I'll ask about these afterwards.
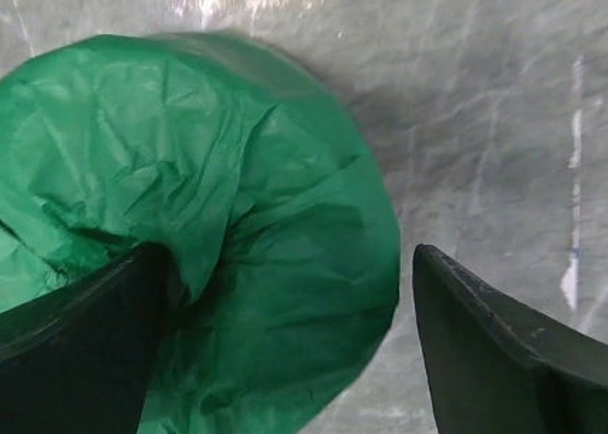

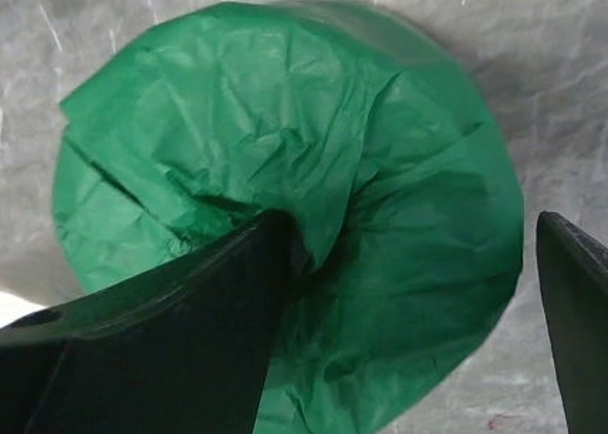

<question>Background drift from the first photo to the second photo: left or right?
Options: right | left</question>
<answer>right</answer>
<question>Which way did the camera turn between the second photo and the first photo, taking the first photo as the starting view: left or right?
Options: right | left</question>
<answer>left</answer>
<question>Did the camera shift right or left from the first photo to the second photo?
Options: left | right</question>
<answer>left</answer>
